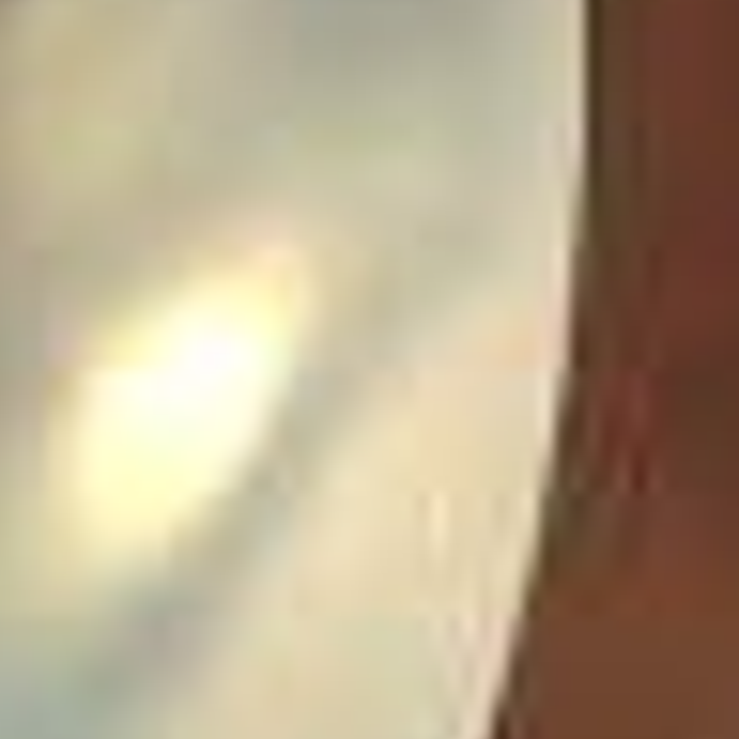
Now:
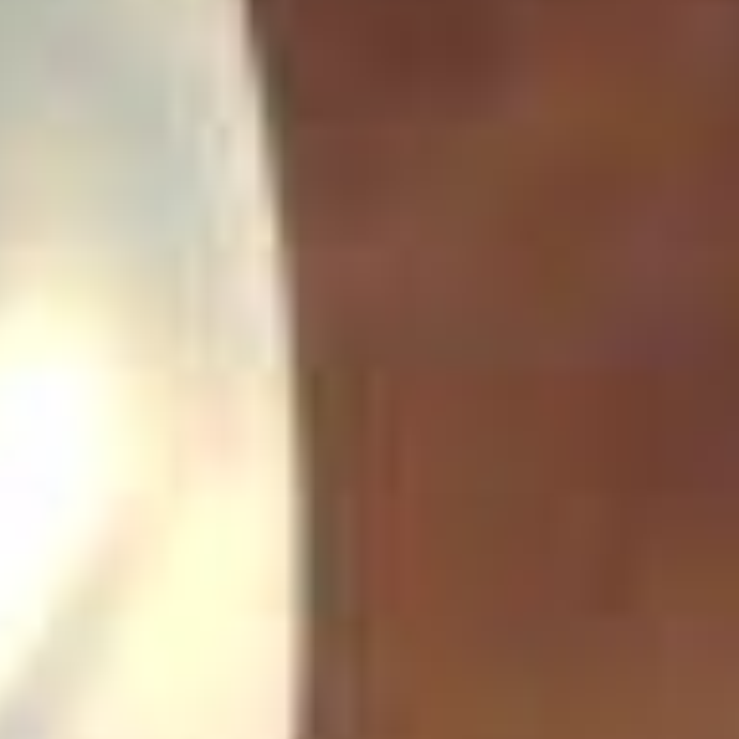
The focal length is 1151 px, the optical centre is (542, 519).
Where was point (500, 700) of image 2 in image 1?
[682, 551]
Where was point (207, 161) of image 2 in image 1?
out of view
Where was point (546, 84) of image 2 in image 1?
out of view
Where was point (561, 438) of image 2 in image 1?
out of view
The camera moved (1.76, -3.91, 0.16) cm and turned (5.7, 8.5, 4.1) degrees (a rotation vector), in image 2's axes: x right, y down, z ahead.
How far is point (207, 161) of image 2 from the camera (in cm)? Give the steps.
Same point in image 1: out of view, so can't triangulate
Depth ≈ 19.7 cm
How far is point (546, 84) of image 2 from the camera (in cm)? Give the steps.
Same point in image 1: out of view, so can't triangulate
Depth ≈ 104.6 cm
